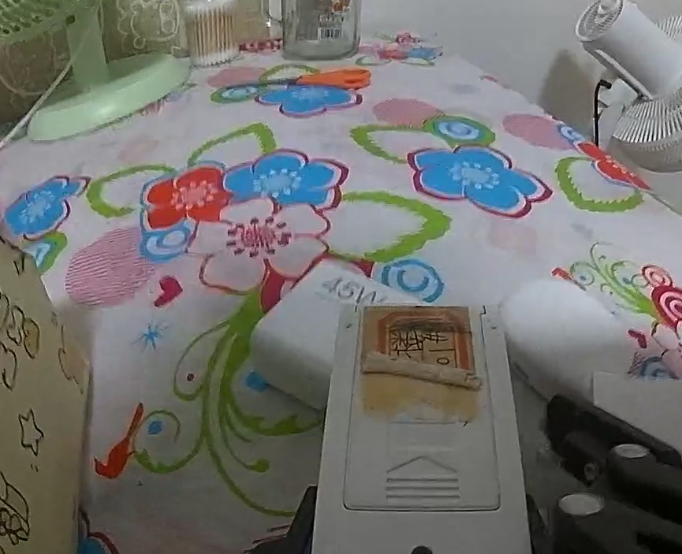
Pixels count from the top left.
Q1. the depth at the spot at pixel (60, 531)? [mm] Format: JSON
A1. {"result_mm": 111}

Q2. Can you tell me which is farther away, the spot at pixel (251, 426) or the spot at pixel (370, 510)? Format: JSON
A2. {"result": "spot at pixel (251, 426)"}

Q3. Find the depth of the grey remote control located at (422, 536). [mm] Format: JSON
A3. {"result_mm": 81}

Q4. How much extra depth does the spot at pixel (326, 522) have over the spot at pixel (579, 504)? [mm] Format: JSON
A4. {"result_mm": 21}

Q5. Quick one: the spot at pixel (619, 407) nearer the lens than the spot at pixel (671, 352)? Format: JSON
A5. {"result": true}

